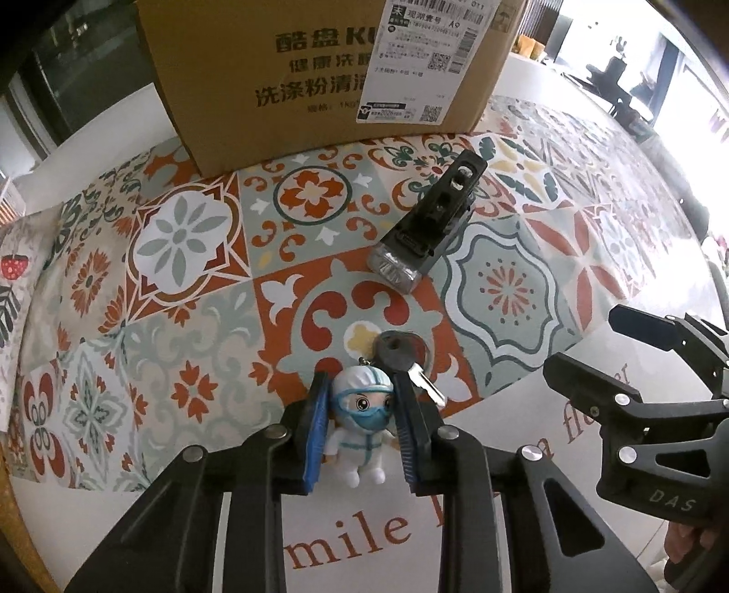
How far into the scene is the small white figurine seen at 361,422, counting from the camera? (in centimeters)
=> Approximately 10.3 cm
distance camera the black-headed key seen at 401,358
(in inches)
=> Approximately 5.0 in
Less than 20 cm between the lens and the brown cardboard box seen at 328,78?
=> Yes
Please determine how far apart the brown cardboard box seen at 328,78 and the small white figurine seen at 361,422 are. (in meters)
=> Approximately 0.185 m
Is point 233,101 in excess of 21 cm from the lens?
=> No
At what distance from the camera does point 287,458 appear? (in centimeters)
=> Approximately 7.1 cm
